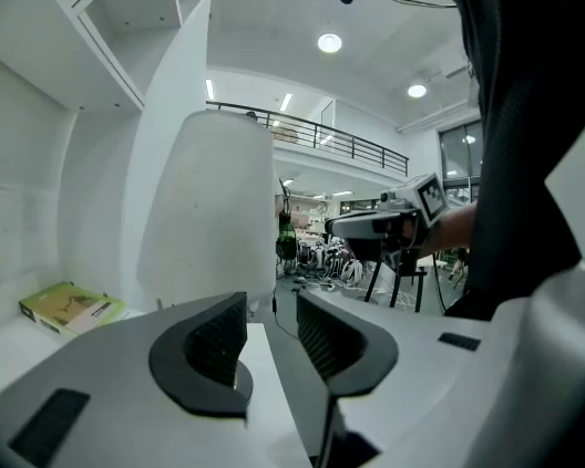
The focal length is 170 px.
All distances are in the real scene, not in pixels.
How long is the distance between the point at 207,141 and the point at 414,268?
340mm

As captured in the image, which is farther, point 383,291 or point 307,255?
point 307,255

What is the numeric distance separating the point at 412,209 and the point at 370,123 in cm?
599.2

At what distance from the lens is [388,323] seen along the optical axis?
6.9cm

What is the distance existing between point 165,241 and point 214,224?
0.146 feet

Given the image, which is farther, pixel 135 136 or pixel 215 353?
pixel 135 136

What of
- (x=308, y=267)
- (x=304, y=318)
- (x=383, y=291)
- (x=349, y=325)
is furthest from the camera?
(x=308, y=267)

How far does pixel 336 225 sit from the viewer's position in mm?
243

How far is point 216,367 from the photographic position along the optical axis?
3.22 inches

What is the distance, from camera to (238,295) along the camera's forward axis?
109 millimetres

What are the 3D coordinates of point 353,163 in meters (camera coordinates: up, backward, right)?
(2.009, -4.457, 1.805)

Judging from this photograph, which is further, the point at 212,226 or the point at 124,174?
the point at 124,174

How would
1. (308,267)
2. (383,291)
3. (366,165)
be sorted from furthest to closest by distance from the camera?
(366,165), (308,267), (383,291)

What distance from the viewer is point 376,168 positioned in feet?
15.733

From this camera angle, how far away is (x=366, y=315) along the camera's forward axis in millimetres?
81

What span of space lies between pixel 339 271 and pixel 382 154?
425.6 cm

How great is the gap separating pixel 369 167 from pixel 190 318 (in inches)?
220.54

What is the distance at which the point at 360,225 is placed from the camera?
0.235 m

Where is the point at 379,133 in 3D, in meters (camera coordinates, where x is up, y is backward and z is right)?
(3.260, -4.694, 2.960)

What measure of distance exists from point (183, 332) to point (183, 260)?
72 mm

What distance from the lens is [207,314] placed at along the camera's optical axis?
8.2 centimetres

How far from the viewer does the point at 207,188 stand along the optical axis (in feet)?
0.403

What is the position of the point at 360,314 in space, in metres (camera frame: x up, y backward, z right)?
(-0.043, -0.084, 0.036)
